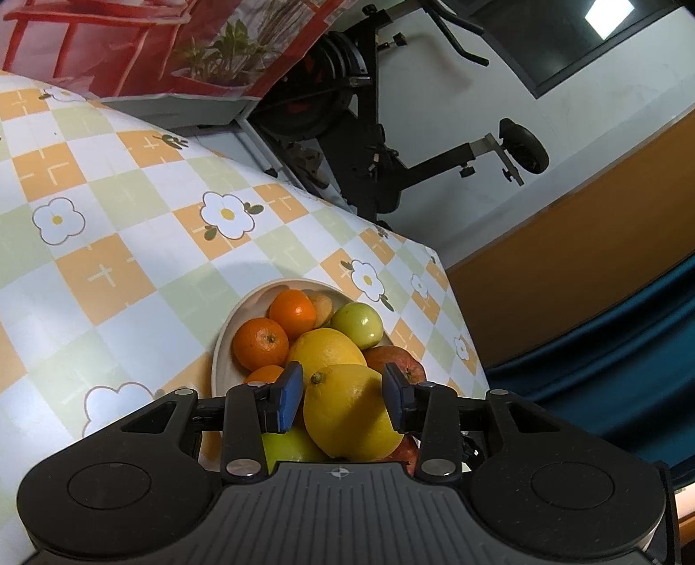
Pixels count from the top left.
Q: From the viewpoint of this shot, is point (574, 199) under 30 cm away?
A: no
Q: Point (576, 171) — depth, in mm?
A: About 1038 mm.
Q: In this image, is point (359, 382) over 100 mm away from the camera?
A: yes
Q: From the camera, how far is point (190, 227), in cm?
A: Around 25.0 cm.
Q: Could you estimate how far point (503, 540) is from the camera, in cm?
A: Estimated at 3.7 cm.
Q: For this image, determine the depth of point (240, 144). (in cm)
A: Close to 117.5 cm.
